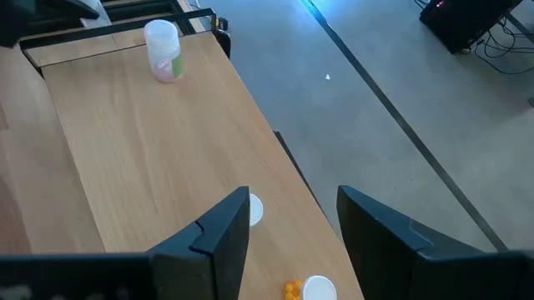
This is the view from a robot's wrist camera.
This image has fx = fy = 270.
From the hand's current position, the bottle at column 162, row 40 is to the left.
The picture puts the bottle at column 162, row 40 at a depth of 11 in.
